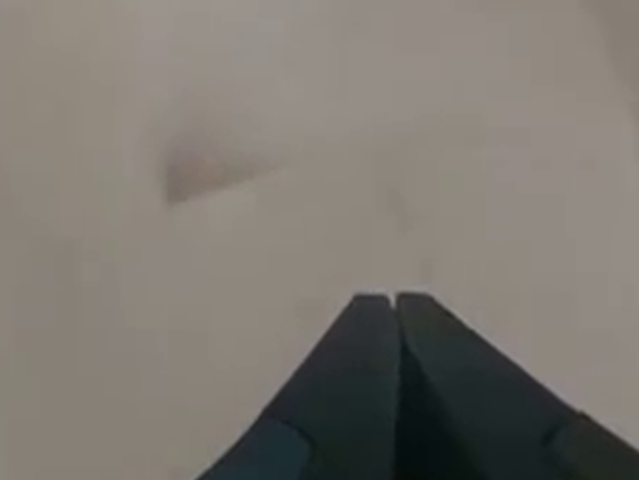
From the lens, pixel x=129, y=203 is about 19.0 centimeters away.
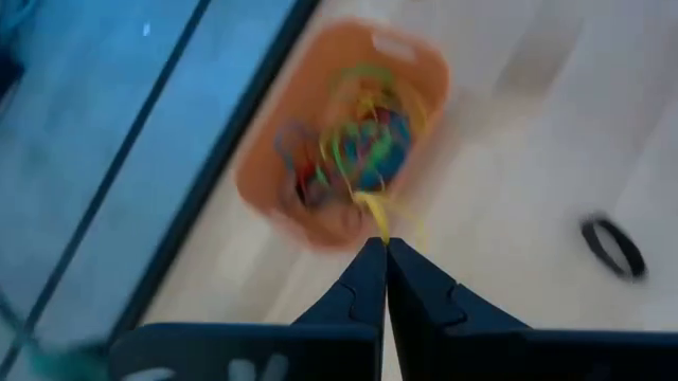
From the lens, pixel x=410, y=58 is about 32.5 centimeters away.
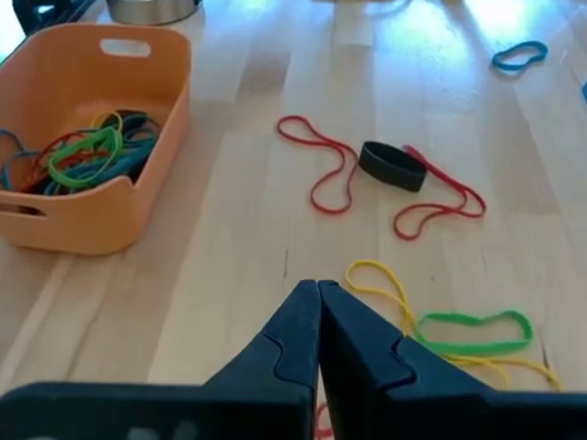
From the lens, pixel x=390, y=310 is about 27.8 centimeters away.
